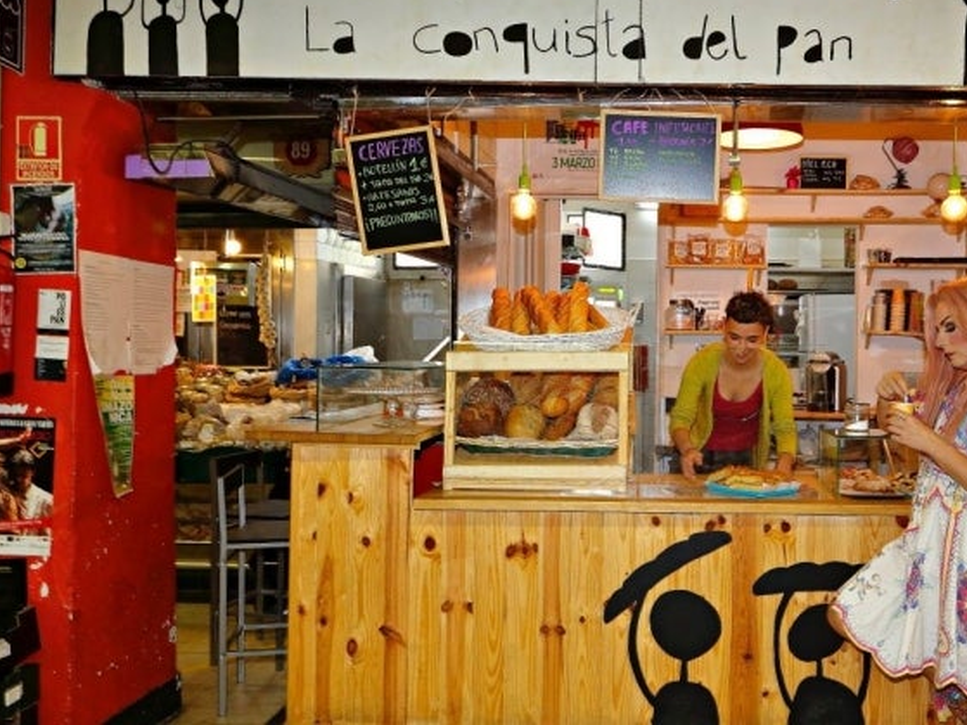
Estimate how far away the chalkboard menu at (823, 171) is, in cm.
767.6
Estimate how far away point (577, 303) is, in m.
3.691
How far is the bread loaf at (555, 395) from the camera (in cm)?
380.7
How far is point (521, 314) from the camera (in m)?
3.703
